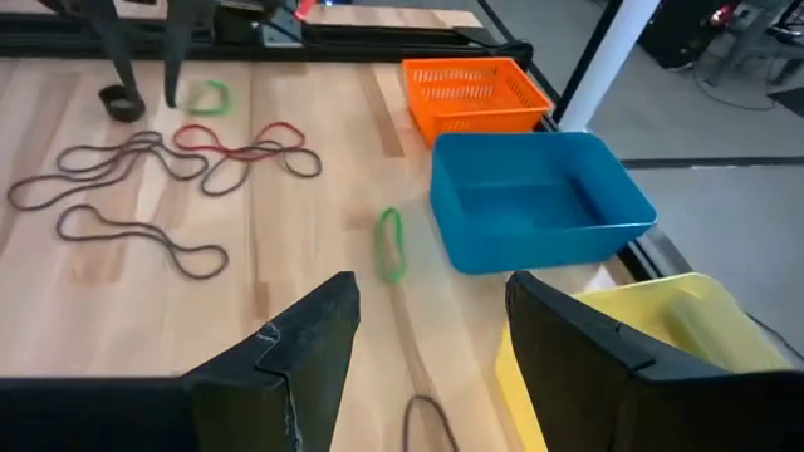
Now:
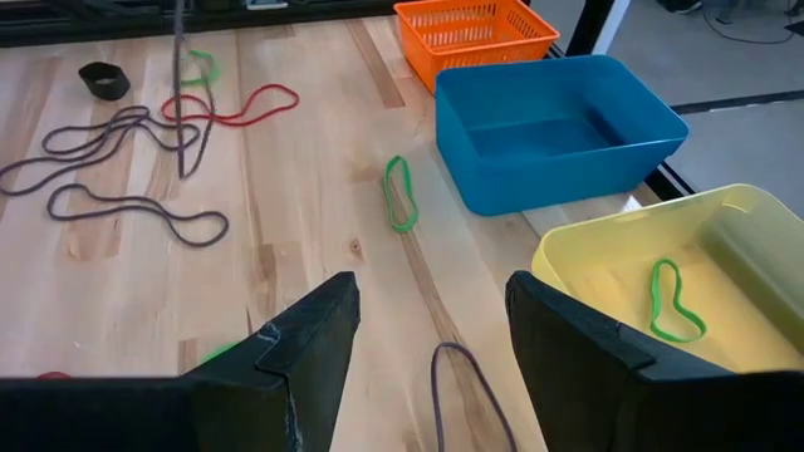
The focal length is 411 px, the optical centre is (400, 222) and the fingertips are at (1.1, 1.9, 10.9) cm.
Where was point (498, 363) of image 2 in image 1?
[465, 417]
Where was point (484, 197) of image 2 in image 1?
[468, 256]
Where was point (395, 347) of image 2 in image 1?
[372, 395]
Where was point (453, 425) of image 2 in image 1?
out of view
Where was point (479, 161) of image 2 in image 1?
[467, 223]
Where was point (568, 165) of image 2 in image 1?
[546, 238]
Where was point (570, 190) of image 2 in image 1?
[548, 257]
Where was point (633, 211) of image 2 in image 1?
[599, 291]
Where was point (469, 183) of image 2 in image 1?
[456, 242]
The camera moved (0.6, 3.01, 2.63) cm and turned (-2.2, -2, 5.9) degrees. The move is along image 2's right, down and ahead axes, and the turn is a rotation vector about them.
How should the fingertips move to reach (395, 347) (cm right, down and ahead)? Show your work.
Same point in image 1: (372, 395)
Lens distortion: small
With the camera's turn undone = (372, 395) rotated by (2.2, 2, -5.9) degrees = (404, 378)
Shift in y = 378 − 347 = 31 px
Pixels from centre = 378 − 222 = 156 px
Depth = (focal length × move down − pixels from centre × move ahead) ÷ shift = (411 × 3.01 − 156 × 2.63) ÷ 31 = (1237.11 − 410.28) ÷ 31 = 826.83 ÷ 31 = 26.7 cm
Right of the camera = (x − centre x) × depth ÷ focal length = (395 − 400) × 26.7 ÷ 411 = -0.3 cm
Down from the camera = (y − centre y) × depth ÷ focal length = (347 − 222) × 26.7 ÷ 411 = 8.1 cm
Offset = (right, down, depth) − fingertips = (-0.3, 8.1, 26.7) − (1.1, 1.9, 10.9) = (-1.4, 6.2, 15.8) cm
Between the fingers? no
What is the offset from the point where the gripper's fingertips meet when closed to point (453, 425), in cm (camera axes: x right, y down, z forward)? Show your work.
Same point in image 1: out of view, so can't triangulate
Depth ≈ 23.9 cm
Right of the camera = (x − centre x) × depth ÷ focal length = (453 − 400) × 23.9 ÷ 411 = 3.1 cm
Down from the camera = (y − centre y) × depth ÷ focal length = (425 − 222) × 23.9 ÷ 411 = 11.8 cm
Offset = (right, down, depth) − fingertips = (3.1, 11.8, 23.9) − (1.1, 1.9, 10.9) = (2.0, 9.9, 13.0) cm
Between the fingers? no
